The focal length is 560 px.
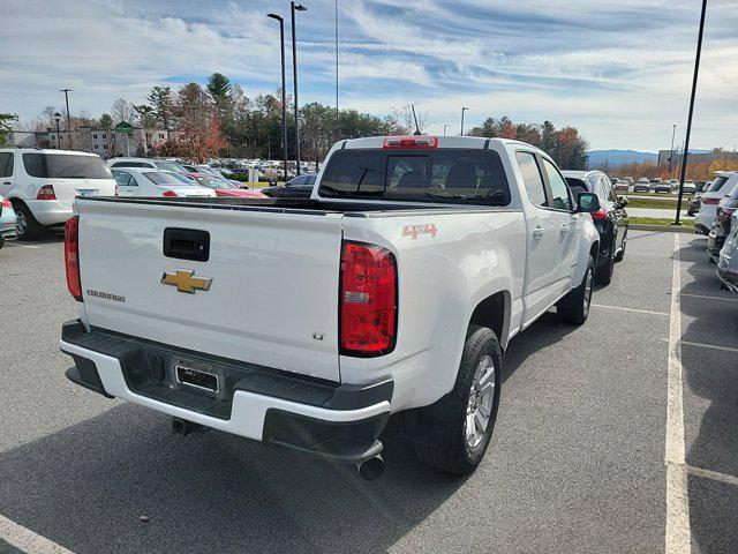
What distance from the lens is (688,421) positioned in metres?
4.09

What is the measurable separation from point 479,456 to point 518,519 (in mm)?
501

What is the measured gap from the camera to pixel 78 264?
10.5 ft

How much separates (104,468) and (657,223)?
19867 mm

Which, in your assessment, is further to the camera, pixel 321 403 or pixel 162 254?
pixel 162 254

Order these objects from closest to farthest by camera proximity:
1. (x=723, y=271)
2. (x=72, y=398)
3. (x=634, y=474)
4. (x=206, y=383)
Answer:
(x=206, y=383)
(x=634, y=474)
(x=72, y=398)
(x=723, y=271)

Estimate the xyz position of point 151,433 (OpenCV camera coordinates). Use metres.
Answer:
(-1.47, 1.06, 3.77)

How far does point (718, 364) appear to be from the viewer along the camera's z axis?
532 cm

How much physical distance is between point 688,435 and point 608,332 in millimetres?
2659

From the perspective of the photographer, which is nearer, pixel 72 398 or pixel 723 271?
pixel 72 398

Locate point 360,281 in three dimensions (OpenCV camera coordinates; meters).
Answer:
(-0.04, 0.02, 2.29)

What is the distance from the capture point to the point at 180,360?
9.12 feet

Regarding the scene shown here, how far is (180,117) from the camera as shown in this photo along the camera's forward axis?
69625 mm

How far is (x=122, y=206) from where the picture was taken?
2938mm

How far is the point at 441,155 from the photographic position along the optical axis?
4316 millimetres

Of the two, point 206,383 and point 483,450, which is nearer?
point 206,383

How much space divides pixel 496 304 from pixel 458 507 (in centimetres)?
131

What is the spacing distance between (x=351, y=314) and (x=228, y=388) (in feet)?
2.48

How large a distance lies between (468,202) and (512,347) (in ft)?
7.13

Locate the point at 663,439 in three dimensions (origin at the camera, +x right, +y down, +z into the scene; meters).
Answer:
(2.03, 1.12, 3.82)

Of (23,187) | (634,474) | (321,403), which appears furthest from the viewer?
(23,187)

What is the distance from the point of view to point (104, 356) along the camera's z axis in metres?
2.89

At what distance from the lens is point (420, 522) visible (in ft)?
9.41
